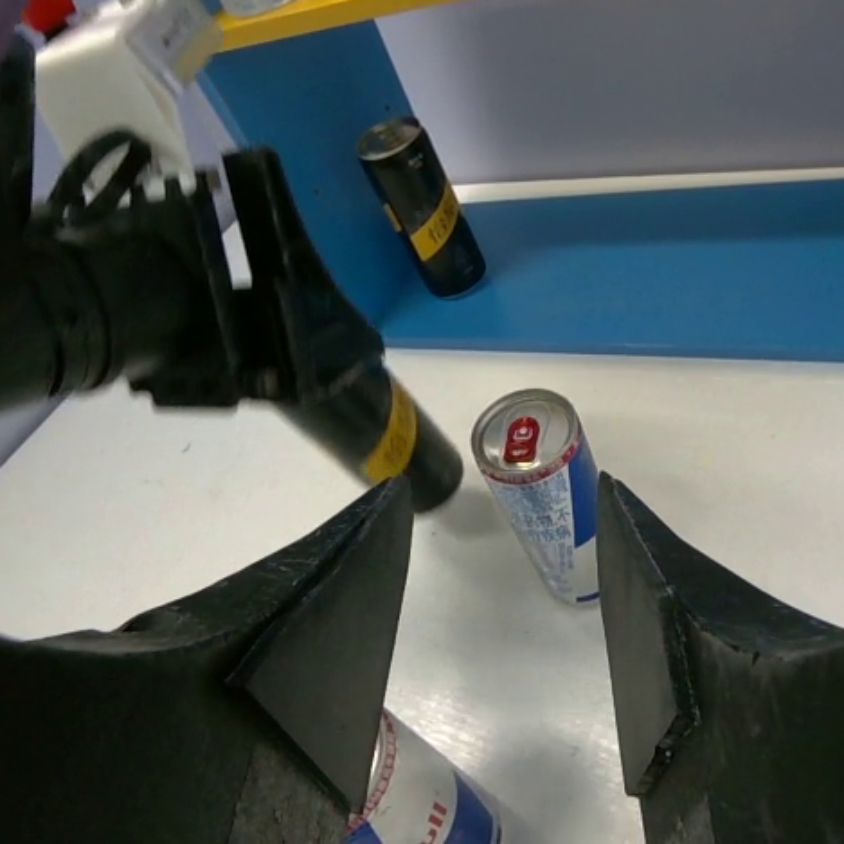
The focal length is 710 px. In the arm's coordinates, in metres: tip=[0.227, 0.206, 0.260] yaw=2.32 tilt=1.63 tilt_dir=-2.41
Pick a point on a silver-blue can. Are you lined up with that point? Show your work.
Silver-blue can: at (529, 439)
Where the gripper would land if lowered straight down: (689, 809)
Gap right in the picture ≈ -0.034 m
Gap up in the picture ≈ 0.125 m
Picture right, in the arm's axes = (cos(yaw), sin(yaw)) = (cos(2.32), sin(2.32)) = (-0.681, 0.732)
Picture up, in the arm's axes = (-sin(yaw), cos(yaw)) = (-0.732, -0.681)
Move = gap right · picture right + gap up · picture up = -0.034 · (-0.681, 0.732) + 0.125 · (-0.732, -0.681) = (-0.068, -0.110) m
Goal = tip + move = (0.227, 0.206) + (-0.068, -0.110) = (0.159, 0.096) m
Length of the move = √((-0.068)² + (-0.110)²) = 0.129 m
Lined up (within 0.02 m)? 0.129 ≥ 0.02, so no
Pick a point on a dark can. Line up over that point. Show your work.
Dark can: at (396, 155)
Where the gripper would land if lowered straight down: (689, 809)
Gap right in the picture ≈ -0.130 m
Gap up in the picture ≈ 0.404 m
Picture right, in the arm's axes = (cos(yaw), sin(yaw)) = (cos(2.32), sin(2.32)) = (-0.681, 0.732)
Picture up, in the arm's axes = (-sin(yaw), cos(yaw)) = (-0.732, -0.681)
Move = gap right · picture right + gap up · picture up = -0.130 · (-0.681, 0.732) + 0.404 · (-0.732, -0.681) = (-0.207, -0.370) m
Goal = tip + move = (0.227, 0.206) + (-0.207, -0.370) = (0.020, -0.164) m
Length of the move = √((-0.207)² + (-0.370)²) = 0.424 m
Lined up before the move (within 0.02 m)? 0.424 ≥ 0.02, so no
